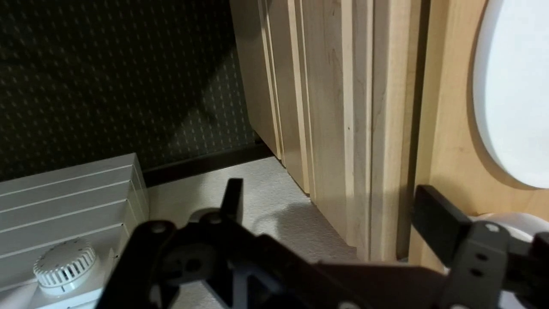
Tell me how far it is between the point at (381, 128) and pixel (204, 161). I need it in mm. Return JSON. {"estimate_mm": 707}
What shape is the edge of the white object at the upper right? Its visible edge is smoothly curved, like part of a circle or an oval.
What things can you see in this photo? There are pale wooden panels, a white slatted unit with a knob, a dark patterned surface, white objects at the right edge, a light floor-like surface and black gripper parts.
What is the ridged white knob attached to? It is on the white unit with long grooves at the lower left.
